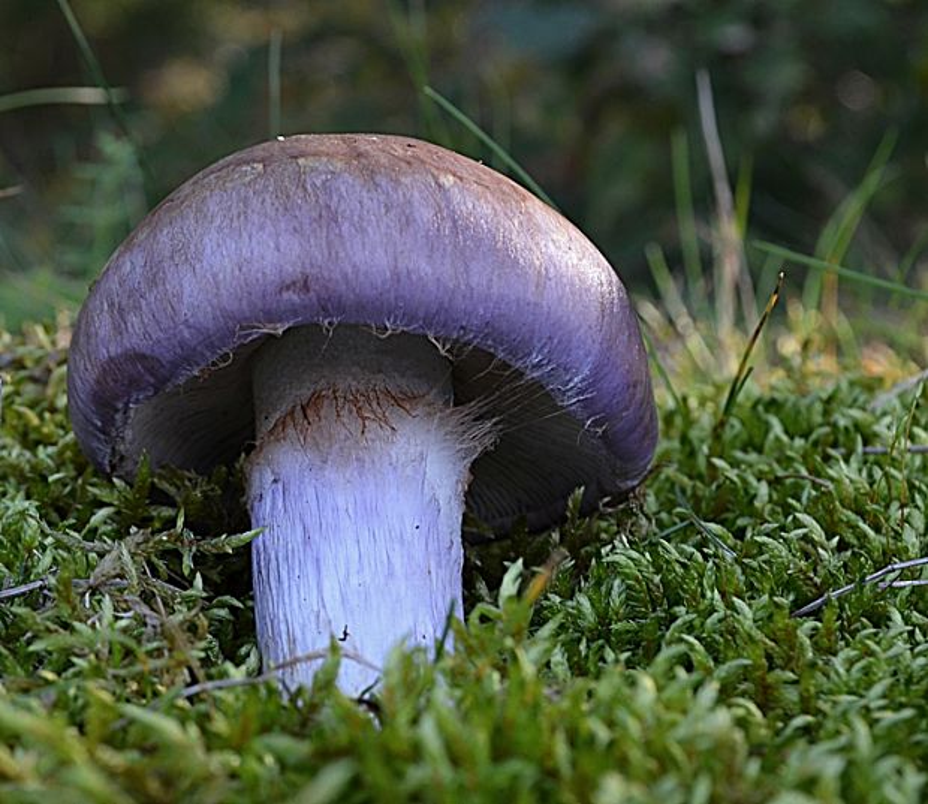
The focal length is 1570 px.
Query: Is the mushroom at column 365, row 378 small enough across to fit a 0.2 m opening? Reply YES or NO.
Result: YES
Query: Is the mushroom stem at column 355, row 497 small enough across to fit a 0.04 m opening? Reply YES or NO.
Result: YES
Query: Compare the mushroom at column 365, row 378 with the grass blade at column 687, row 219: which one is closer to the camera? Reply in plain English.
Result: It looks like the mushroom is nearer.
